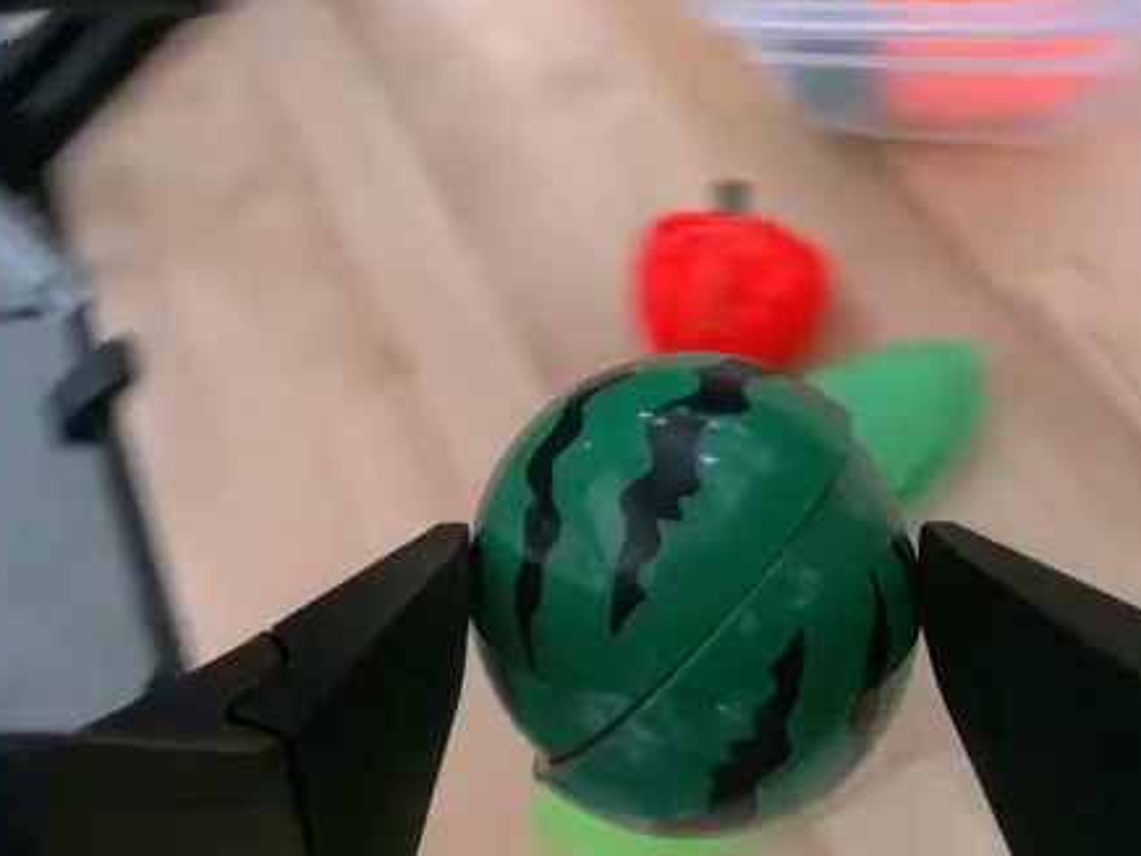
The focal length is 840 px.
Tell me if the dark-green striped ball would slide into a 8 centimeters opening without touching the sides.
Yes
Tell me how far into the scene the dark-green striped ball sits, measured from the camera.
I'd estimate 8.9 centimeters.
